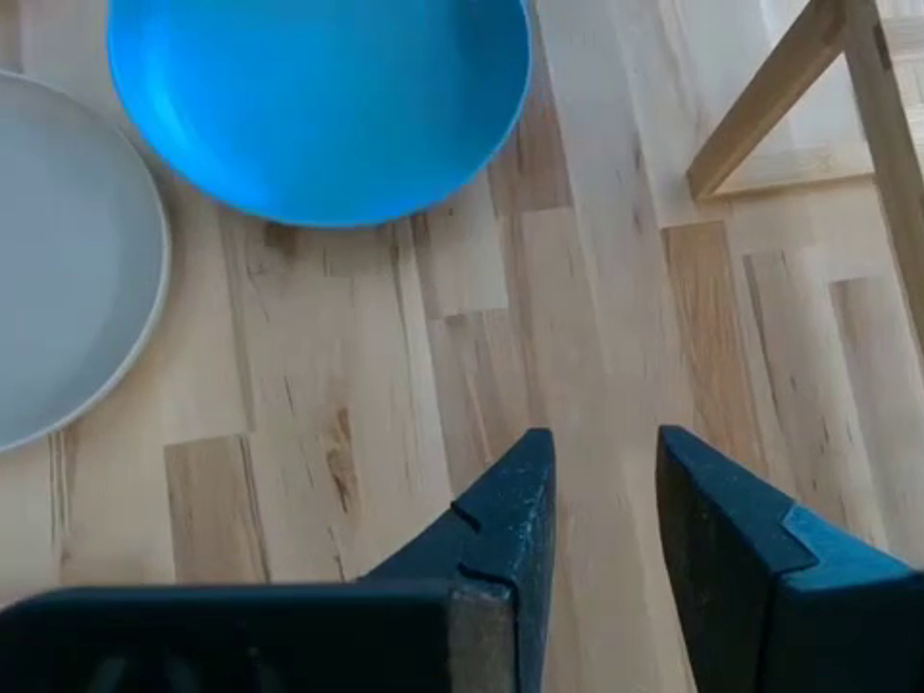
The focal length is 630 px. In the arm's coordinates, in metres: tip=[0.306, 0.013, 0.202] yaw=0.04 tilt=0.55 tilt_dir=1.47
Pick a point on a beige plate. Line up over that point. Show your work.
Beige plate: pixel (45, 220)
Where the gripper would land: (537, 462)
Gap right in the picture ≈ -0.245 m
Gap up in the picture ≈ 0.118 m
Picture right, in the arm's axes = (cos(yaw), sin(yaw)) = (cos(0.04), sin(0.04)) = (0.999, 0.040)
Picture up, in the arm's axes = (-sin(yaw), cos(yaw)) = (-0.040, 0.999)
Move = gap right * picture right + gap up * picture up = -0.245 * (0.999, 0.040) + 0.118 * (-0.040, 0.999) = (-0.249, 0.108) m
Goal = tip + move = (0.306, 0.013) + (-0.249, 0.108) = (0.057, 0.121) m
Distance to move = sqrt((-0.249)^2 + 0.108^2) = 0.271 m
Already lined up (within 0.02 m)? 0.271 >= 0.02, so no
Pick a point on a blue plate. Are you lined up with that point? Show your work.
Blue plate: pixel (328, 106)
Where the gripper would land: (537, 462)
Gap right in the picture ≈ -0.110 m
Gap up in the picture ≈ 0.181 m
Picture right, in the arm's axes = (cos(yaw), sin(yaw)) = (cos(0.04), sin(0.04)) = (0.999, 0.040)
Picture up, in the arm's axes = (-sin(yaw), cos(yaw)) = (-0.040, 0.999)
Move = gap right * picture right + gap up * picture up = -0.110 * (0.999, 0.040) + 0.181 * (-0.040, 0.999) = (-0.117, 0.176) m
Goal = tip + move = (0.306, 0.013) + (-0.117, 0.176) = (0.189, 0.189) m
Distance to move = sqrt((-0.117)^2 + 0.176^2) = 0.211 m
Lined up (within 0.02 m)? 0.211 >= 0.02, so no
